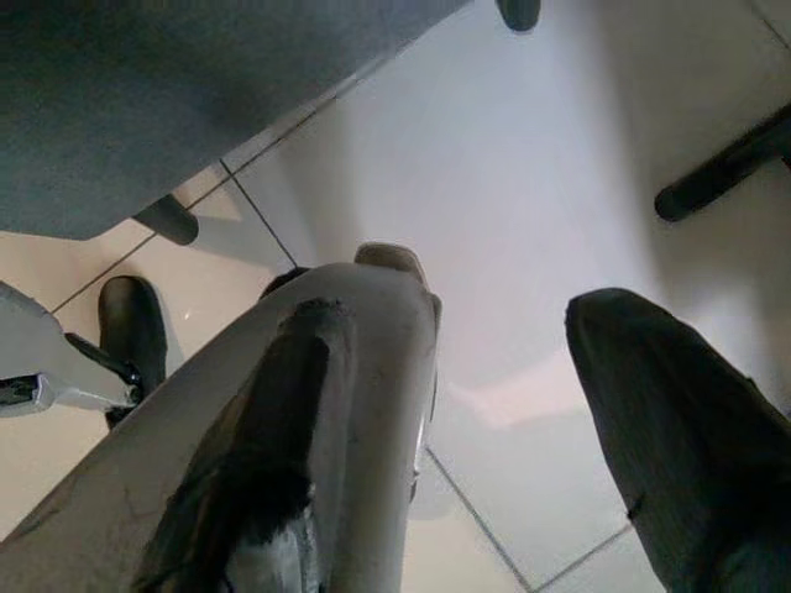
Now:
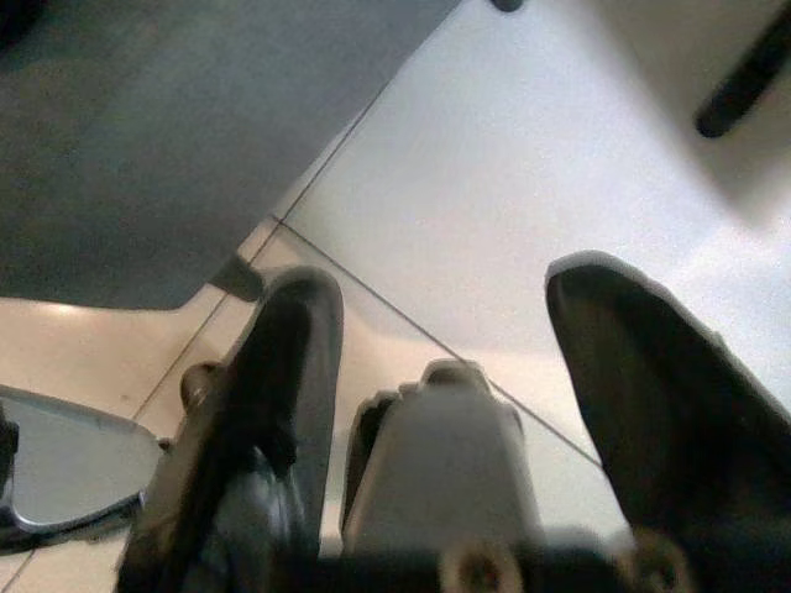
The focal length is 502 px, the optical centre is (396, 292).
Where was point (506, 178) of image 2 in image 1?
[442, 131]
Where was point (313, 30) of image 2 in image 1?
out of view
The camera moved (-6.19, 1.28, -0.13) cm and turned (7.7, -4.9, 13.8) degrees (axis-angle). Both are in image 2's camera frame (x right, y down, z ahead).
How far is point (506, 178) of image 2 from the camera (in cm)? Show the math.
Same point in image 1: (442, 131)
Lens distortion: small
Corrected for the turn = (442, 131) rotated by (-7.7, 4.9, -13.8) degrees = (452, 190)
Disparity in x = 452 − 506 = -54 px
Pixels from centre = 452 − 396 = 56 px
Depth = (focal length × move right − pixels from centre × move ahead) ÷ disparity = (502 × (-6.19) − 56 × (-0.13)) ÷ (-54) = (-3107.38 − (-7.28)) ÷ (-54) = -3100.1 ÷ (-54) = 57.4 cm
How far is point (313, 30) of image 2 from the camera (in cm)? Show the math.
Same point in image 1: out of view, so can't triangulate
Depth by eye ≈ 23.1 cm
